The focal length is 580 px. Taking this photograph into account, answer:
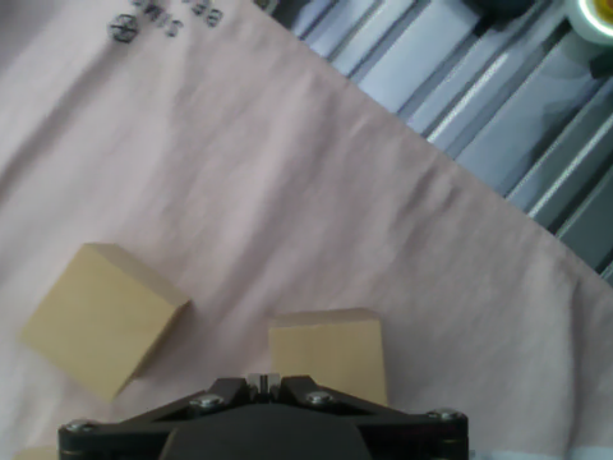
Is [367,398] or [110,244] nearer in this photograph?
[367,398]

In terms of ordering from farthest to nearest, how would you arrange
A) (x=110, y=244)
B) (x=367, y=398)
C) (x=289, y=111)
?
1. (x=289, y=111)
2. (x=110, y=244)
3. (x=367, y=398)

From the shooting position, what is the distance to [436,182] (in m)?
0.37

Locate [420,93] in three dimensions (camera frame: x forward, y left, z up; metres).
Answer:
(0.375, -0.073, 0.087)

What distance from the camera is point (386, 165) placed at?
36.7 centimetres

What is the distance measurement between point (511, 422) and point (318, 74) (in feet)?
0.81

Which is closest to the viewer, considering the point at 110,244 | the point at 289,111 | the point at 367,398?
the point at 367,398

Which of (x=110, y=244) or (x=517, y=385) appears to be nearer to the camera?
(x=110, y=244)

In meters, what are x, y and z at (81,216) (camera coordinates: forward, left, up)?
(0.353, 0.140, 0.008)

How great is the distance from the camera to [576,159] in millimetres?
381

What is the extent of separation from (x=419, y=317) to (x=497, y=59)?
0.17m

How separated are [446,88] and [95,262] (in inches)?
9.48

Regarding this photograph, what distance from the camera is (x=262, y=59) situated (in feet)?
1.20

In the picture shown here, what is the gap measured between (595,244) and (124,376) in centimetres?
29.7

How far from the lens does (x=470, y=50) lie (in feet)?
1.24

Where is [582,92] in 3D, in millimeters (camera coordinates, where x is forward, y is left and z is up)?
(383, -177, 88)

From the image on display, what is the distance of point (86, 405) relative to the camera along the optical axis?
0.35 metres

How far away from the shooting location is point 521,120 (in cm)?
37.9

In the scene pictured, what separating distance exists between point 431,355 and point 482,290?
0.170 feet

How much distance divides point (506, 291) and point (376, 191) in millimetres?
103

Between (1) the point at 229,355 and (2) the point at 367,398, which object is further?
(1) the point at 229,355

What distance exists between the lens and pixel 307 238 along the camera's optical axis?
0.36 meters

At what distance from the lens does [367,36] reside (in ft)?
1.23
